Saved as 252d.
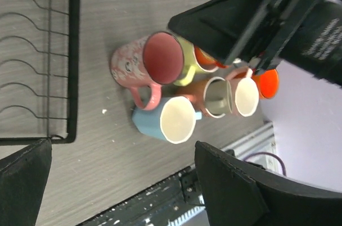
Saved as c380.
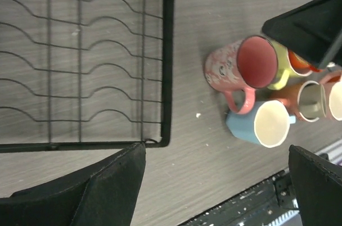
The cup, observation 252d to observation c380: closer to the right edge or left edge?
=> right edge
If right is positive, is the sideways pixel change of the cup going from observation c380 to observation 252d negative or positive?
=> negative
